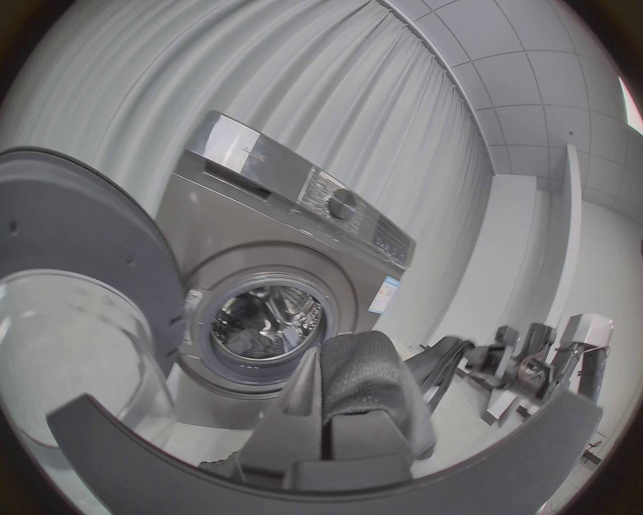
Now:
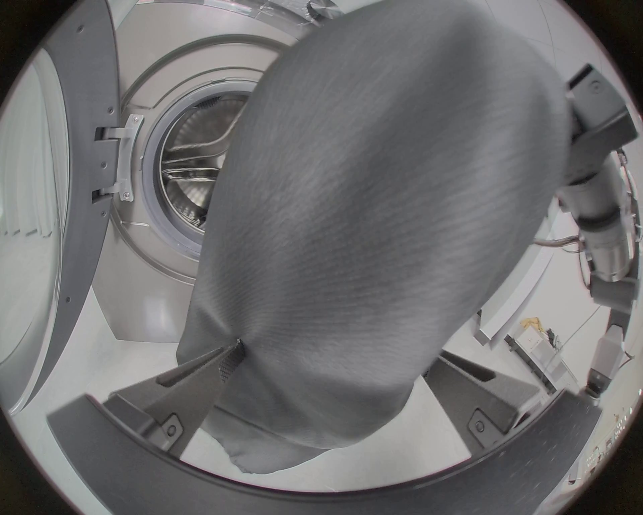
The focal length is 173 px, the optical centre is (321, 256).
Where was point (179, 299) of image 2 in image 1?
[214, 402]
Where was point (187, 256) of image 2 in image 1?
[227, 380]
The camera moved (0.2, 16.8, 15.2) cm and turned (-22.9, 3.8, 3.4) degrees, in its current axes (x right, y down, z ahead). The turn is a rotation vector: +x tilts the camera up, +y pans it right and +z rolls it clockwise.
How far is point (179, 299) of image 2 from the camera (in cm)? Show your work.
Match in image 1: (214, 402)
Lens distortion: too large to triangulate
Depth ≈ 30.3 cm
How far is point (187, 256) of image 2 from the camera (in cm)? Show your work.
Match in image 1: (227, 380)
Lens distortion: too large to triangulate
Depth ≈ 27.5 cm
